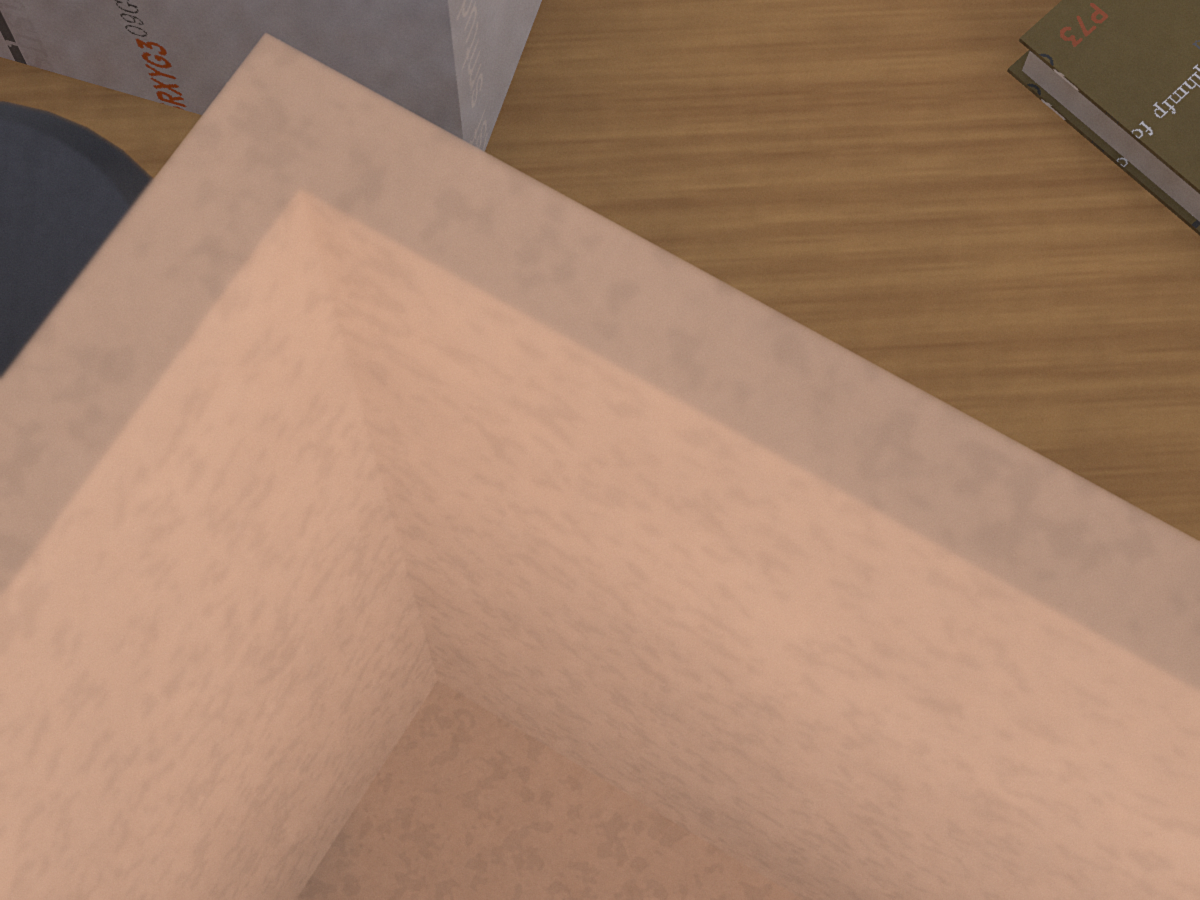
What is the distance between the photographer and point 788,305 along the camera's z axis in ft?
1.133

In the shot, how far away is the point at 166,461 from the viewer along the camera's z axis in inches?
6.55

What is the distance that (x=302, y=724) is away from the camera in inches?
10.01

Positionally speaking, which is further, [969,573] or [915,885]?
[915,885]

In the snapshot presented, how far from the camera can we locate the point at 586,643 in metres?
0.242

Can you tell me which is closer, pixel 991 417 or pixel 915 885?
pixel 915 885

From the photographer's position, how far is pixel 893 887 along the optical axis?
10.42 inches

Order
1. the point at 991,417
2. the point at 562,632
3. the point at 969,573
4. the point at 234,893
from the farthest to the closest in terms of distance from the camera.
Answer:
1. the point at 991,417
2. the point at 234,893
3. the point at 562,632
4. the point at 969,573

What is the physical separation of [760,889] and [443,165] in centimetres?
17.5

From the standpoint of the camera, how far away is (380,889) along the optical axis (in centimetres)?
30.8

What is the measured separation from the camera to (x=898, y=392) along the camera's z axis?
157mm

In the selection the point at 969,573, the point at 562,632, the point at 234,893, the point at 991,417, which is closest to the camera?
the point at 969,573

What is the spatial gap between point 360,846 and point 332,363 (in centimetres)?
13.7

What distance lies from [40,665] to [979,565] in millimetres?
76

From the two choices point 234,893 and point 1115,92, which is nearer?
point 234,893

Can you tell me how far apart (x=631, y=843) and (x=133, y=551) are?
15.6 centimetres

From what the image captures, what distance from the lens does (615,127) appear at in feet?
1.171

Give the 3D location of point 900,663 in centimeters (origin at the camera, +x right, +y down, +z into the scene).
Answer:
(2.7, 1.9, 18.2)

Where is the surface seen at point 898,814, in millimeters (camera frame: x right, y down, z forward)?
(34, 42, 230)

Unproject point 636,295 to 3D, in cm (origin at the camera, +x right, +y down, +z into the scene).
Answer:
(0.3, -1.2, 15.9)

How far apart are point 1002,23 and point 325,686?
0.616ft

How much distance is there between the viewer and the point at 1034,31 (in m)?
0.352

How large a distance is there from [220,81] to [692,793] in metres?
0.147
